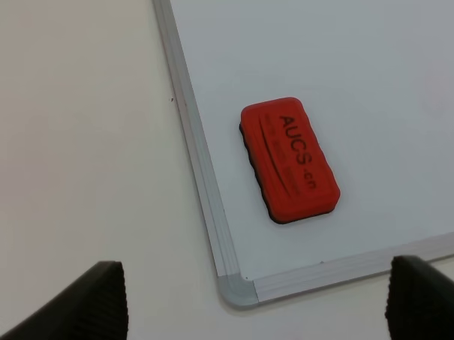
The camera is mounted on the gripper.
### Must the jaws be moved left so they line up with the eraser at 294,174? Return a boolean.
False

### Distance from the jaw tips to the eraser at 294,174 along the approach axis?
8.9 in

